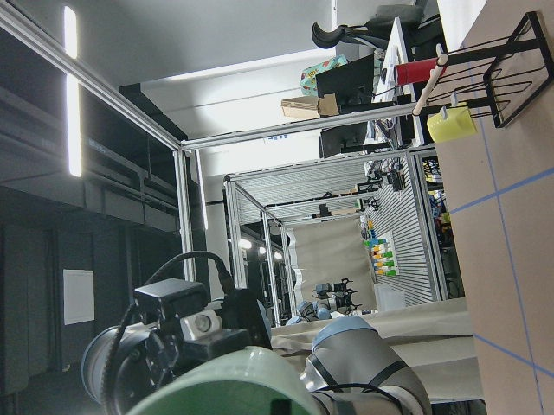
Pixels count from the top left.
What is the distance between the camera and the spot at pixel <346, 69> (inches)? Roughly 82.5 in from the viewpoint.
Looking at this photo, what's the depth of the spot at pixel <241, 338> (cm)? Approximately 22.2 cm.
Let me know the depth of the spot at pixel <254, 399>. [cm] Somewhere near 20.4 cm.
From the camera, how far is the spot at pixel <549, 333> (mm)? Maybe 811 mm.
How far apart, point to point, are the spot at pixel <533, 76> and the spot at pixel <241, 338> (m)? Estimated: 0.761 m.
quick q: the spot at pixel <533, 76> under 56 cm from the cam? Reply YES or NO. NO
